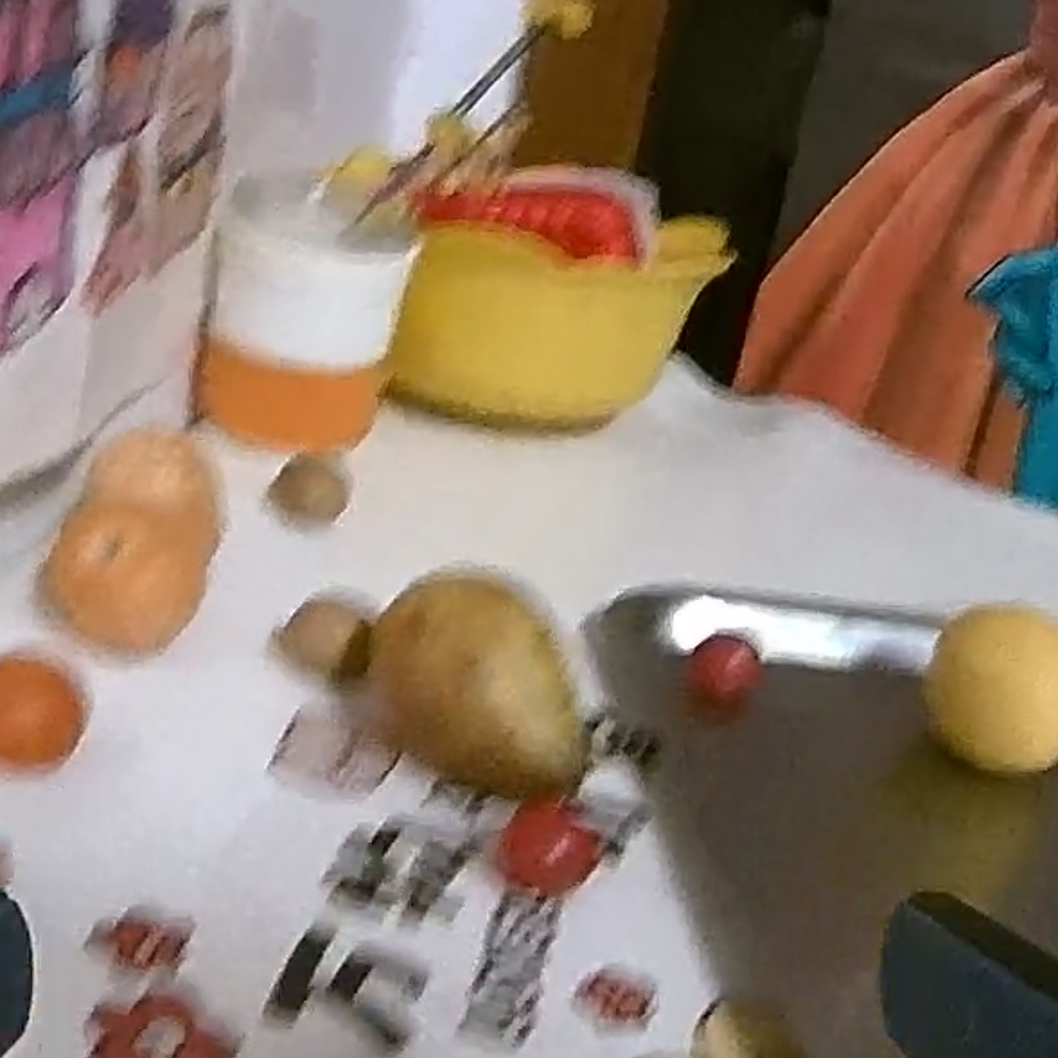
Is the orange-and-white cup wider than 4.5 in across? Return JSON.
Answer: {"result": false}
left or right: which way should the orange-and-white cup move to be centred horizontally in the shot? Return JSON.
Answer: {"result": "right"}
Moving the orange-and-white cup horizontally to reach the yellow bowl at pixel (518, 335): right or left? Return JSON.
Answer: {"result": "right"}
